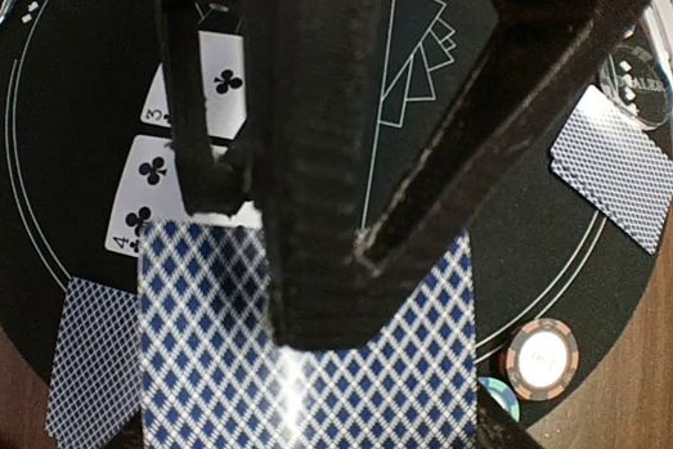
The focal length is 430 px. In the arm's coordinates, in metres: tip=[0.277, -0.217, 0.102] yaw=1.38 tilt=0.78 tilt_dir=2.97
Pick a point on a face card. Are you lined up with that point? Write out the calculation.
Face card: pixel (148, 196)
Spot straight below the gripper: (323, 391)
Offset right in the image ≈ -0.089 m
Offset up in the image ≈ 0.075 m
Image right, in the arm's axes = (cos(yaw), sin(yaw)) = (cos(1.38), sin(1.38)) = (0.190, 0.982)
Image up, in the arm's axes = (-sin(yaw), cos(yaw)) = (-0.982, 0.190)
Move = offset right × image right + offset up × image up = -0.089 × (0.190, 0.982) + 0.075 × (-0.982, 0.190) = (-0.091, -0.073) m
Target = tip + move = (0.277, -0.217) + (-0.091, -0.073) = (0.186, -0.290) m
Length of the move = √((-0.091)² + (-0.073)²) = 0.117 m
Lined up (within 0.02 m)? 0.117 ≥ 0.02, so no
